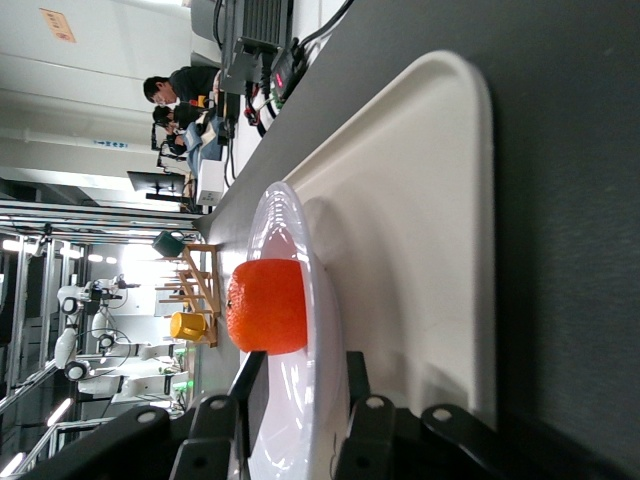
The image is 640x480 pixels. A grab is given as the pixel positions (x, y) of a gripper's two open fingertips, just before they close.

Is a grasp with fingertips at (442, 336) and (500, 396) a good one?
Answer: No

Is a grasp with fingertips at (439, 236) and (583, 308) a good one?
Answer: Yes

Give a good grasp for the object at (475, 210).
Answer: [[359, 165], [386, 68]]

